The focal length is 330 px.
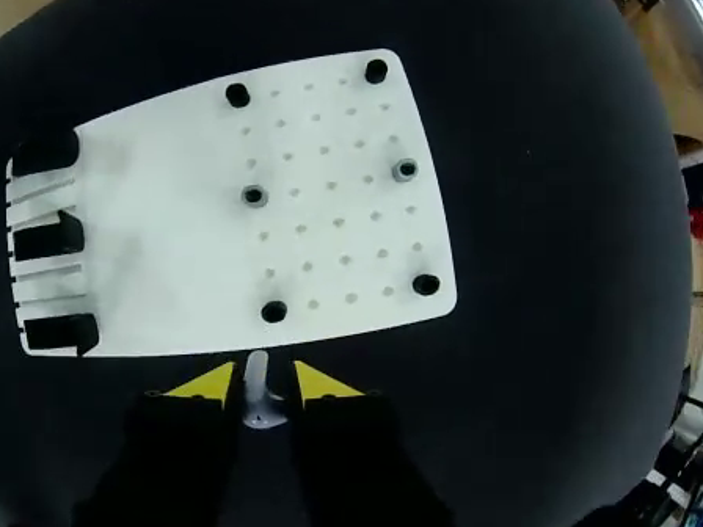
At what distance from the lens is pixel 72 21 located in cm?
15.0

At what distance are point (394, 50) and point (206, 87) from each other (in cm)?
12.0

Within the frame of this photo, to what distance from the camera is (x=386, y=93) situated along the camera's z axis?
6.80 inches

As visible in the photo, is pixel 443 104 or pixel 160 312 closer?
pixel 160 312

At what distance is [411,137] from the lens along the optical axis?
0.17 m

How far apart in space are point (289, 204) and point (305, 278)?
0.04 meters

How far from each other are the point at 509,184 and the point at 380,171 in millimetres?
87

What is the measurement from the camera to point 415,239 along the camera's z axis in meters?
0.18

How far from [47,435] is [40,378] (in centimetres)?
5.5

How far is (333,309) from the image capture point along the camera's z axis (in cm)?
17.3

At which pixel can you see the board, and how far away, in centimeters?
(187, 259), 16.3 centimeters

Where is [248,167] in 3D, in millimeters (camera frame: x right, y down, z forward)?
(-54, -52, 166)

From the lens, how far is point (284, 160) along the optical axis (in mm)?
168

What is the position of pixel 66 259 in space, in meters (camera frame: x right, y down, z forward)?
(-0.177, 0.000, 0.153)

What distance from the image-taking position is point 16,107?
14.7cm

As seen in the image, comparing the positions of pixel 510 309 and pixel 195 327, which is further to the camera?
pixel 510 309

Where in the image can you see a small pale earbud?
(259, 400)

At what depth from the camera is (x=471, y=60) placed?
185 mm
